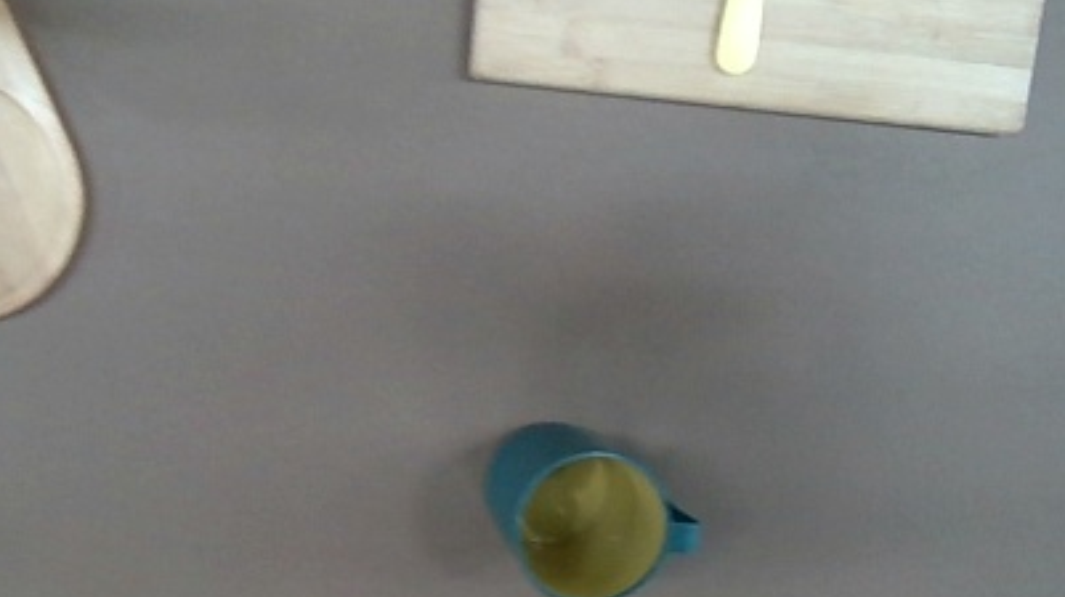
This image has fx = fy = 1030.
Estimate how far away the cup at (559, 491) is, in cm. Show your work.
Physical size ≈ 11.5 cm
Opposite edges: (508, 436), (644, 582)
Apparent size = √((644 − 508)² + (582 − 436)²) = 200 px
Distance = focal length × physical size ÷ apparent size = 1030 × 11.5 ÷ 200 = 59.2 cm
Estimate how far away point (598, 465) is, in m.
0.60
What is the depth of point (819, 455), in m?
0.64
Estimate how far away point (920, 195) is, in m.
0.62
